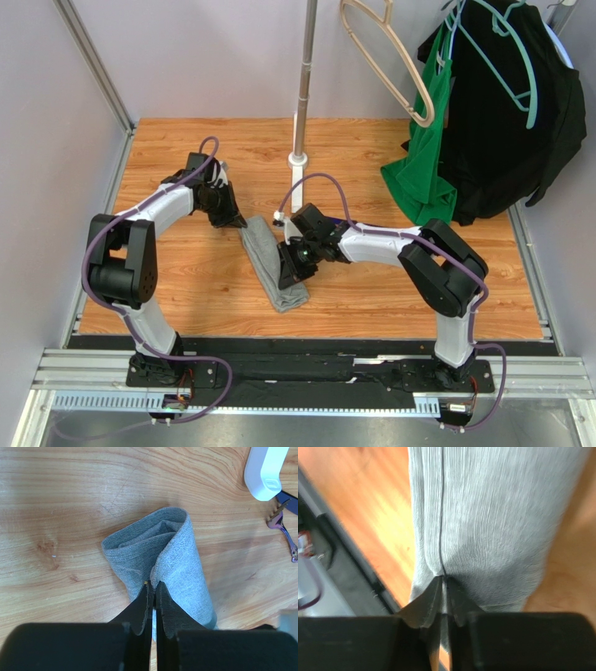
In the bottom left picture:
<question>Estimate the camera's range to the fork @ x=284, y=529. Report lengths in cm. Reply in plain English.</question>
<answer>Seen from the camera, the fork @ x=284, y=529 lies at a depth of 27.3 cm.</answer>
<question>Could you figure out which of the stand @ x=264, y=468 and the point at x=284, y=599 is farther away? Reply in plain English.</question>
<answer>For the stand @ x=264, y=468 versus the point at x=284, y=599, the deeper object is the point at x=284, y=599.</answer>
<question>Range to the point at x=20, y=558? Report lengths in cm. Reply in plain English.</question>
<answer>From where the picture was taken, the point at x=20, y=558 is about 14.4 cm away.</answer>
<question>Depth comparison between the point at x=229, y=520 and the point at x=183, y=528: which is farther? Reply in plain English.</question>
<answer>In this photo, of the point at x=229, y=520 and the point at x=183, y=528, the more distant one is the point at x=229, y=520.</answer>
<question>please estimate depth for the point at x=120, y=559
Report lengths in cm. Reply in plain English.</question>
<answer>From the viewpoint of this photo, the point at x=120, y=559 is 15.5 cm away.</answer>
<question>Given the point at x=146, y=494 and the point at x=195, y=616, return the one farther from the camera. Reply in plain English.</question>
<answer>Of the point at x=146, y=494 and the point at x=195, y=616, the camera is farther from the point at x=195, y=616.</answer>
